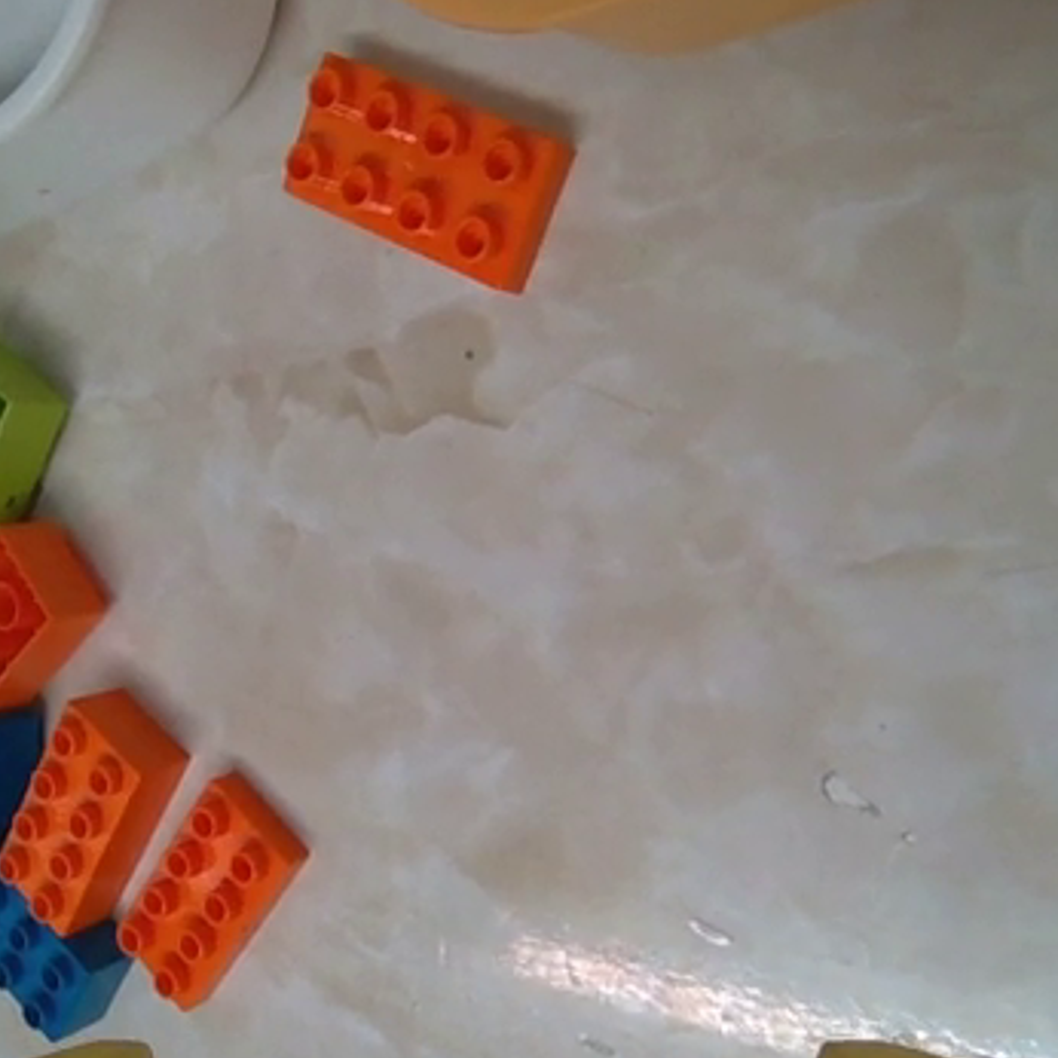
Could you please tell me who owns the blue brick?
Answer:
I'm afraid I can't tell from the photo who owns the blue brick.
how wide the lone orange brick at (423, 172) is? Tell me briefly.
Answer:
Around 0.032 meters, I'd say.
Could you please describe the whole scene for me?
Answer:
Several toy building bricks lie on a pale, marbled surface with a few worn marks and a bright patch of glare. Most of them are grouped along the left side, while one sits apart near the top. Parts of a white round-edged object and a yellowish object show at the top edge.
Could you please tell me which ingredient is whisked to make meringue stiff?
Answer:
Egg whites
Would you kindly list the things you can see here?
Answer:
Orange, blue and green toy bricks, a white round-edged object, a yellowish object, a marbled surface
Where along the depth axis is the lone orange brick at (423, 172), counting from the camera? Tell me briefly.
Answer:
Roughly 0.256 meters from the viewpoint.
